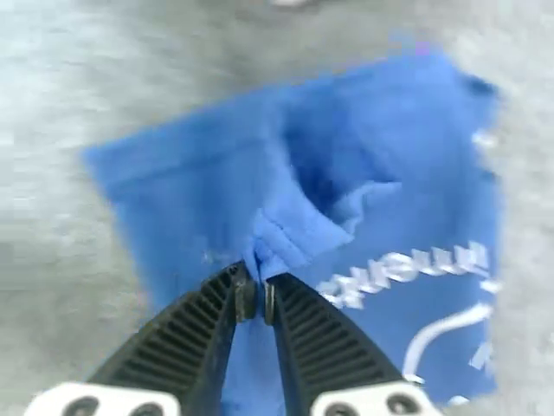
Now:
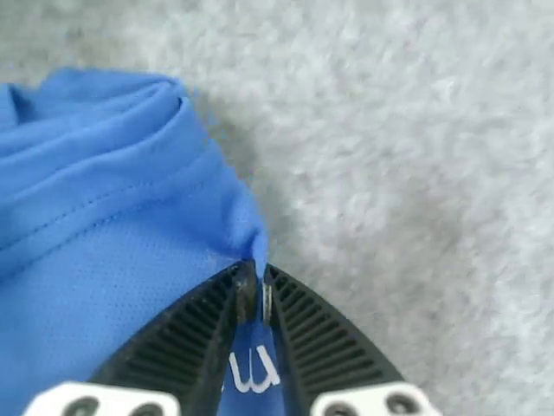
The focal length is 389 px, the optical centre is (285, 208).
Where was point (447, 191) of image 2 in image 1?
out of view
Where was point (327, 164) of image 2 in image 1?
out of view
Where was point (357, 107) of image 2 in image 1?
out of view
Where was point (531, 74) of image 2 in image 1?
out of view
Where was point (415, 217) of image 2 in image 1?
out of view
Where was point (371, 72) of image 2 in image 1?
out of view
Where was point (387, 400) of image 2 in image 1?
on the gripper
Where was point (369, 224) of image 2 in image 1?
out of view
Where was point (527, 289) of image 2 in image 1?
out of view
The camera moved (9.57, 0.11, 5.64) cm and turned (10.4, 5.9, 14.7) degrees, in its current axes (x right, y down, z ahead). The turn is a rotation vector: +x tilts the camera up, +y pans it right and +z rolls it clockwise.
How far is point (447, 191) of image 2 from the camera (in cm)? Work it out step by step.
Same point in image 1: out of view, so can't triangulate
Depth by eye ≈ 16.1 cm
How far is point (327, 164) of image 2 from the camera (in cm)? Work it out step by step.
Same point in image 1: out of view, so can't triangulate
Depth by eye ≈ 14.9 cm
